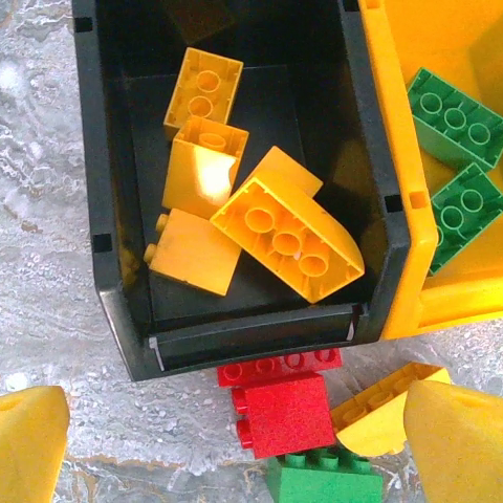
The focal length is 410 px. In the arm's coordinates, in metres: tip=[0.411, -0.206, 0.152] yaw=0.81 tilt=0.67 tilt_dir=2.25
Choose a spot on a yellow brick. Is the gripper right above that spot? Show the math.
Yellow brick: at (372, 412)
Where the gripper would land: (211, 373)
Gap right in the image ≈ 0.076 m
Gap up in the image ≈ -0.019 m
Image right, in the arm's axes = (cos(yaw), sin(yaw)) = (cos(0.81), sin(0.81)) = (0.689, 0.724)
Image up, in the arm's axes = (-sin(yaw), cos(yaw)) = (-0.724, 0.689)
Move = gap right · image right + gap up · image up = 0.076 · (0.689, 0.724) + (-0.019) · (-0.724, 0.689) = (0.066, 0.042) m
Target = tip + move = (0.411, -0.206) + (0.066, 0.042) = (0.477, -0.164) m
Length of the move = √(0.066² + 0.042²) = 0.078 m
Lined up (within 0.02 m)? 0.078 ≥ 0.02, so no
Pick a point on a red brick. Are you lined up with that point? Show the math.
Red brick: at (286, 414)
Where the gripper would land: (211, 373)
Gap right in the image ≈ 0.035 m
Gap up in the image ≈ -0.019 m
Image right, in the arm's axes = (cos(yaw), sin(yaw)) = (cos(0.81), sin(0.81)) = (0.689, 0.724)
Image up, in the arm's axes = (-sin(yaw), cos(yaw)) = (-0.724, 0.689)
Move = gap right · image right + gap up · image up = 0.035 · (0.689, 0.724) + (-0.019) · (-0.724, 0.689) = (0.038, 0.012) m
Target = tip + move = (0.411, -0.206) + (0.038, 0.012) = (0.449, -0.194) m
Length of the move = √(0.038² + 0.012²) = 0.040 m
Lined up (within 0.02 m)? 0.040 ≥ 0.02, so no
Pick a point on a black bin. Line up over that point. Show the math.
Black bin: at (106, 220)
Where the gripper would land: (211, 373)
Gap right in the image ≈ -0.042 m
Gap up in the image ≈ 0.057 m
Image right, in the arm's axes = (cos(yaw), sin(yaw)) = (cos(0.81), sin(0.81)) = (0.689, 0.724)
Image up, in the arm's axes = (-sin(yaw), cos(yaw)) = (-0.724, 0.689)
Move = gap right · image right + gap up · image up = -0.042 · (0.689, 0.724) + 0.057 · (-0.724, 0.689) = (-0.070, 0.009) m
Target = tip + move = (0.411, -0.206) + (-0.070, 0.009) = (0.341, -0.197) m
Length of the move = √((-0.070)² + 0.009²) = 0.071 m
Lined up already (within 0.02 m)? 0.071 ≥ 0.02, so no
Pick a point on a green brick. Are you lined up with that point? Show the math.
Green brick: at (323, 479)
Where the gripper would land: (211, 373)
Gap right in the image ≈ 0.051 m
Gap up in the image ≈ -0.048 m
Image right, in the arm's axes = (cos(yaw), sin(yaw)) = (cos(0.81), sin(0.81)) = (0.689, 0.724)
Image up, in the arm's axes = (-sin(yaw), cos(yaw)) = (-0.724, 0.689)
Move = gap right · image right + gap up · image up = 0.051 · (0.689, 0.724) + (-0.048) · (-0.724, 0.689) = (0.070, 0.004) m
Target = tip + move = (0.411, -0.206) + (0.070, 0.004) = (0.481, -0.202) m
Length of the move = √(0.070² + 0.004²) = 0.070 m
Lined up (within 0.02 m)? 0.070 ≥ 0.02, so no
